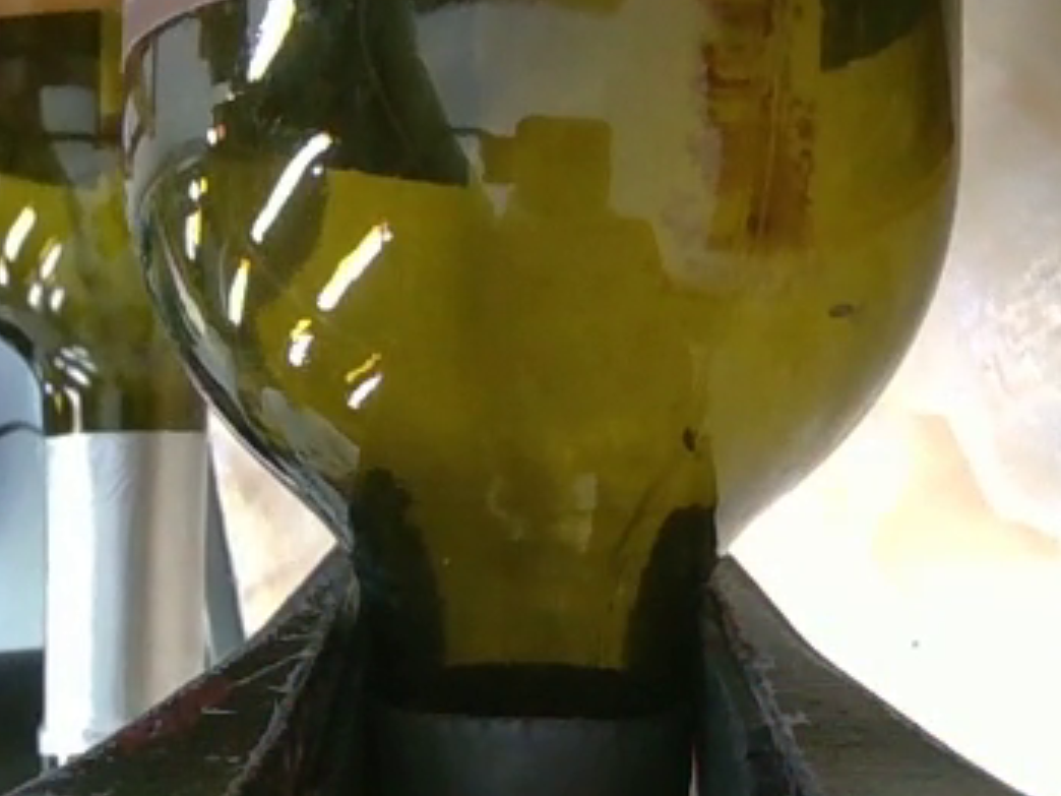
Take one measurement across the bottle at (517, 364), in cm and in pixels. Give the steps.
Physical size ~ 5.7 cm
Opposite edges: (190, 364), (894, 364)
Apparent size = 894 - 190 = 704 px
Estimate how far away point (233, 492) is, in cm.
40.0
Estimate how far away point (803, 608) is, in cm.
21.5
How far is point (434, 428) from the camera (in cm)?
9.7
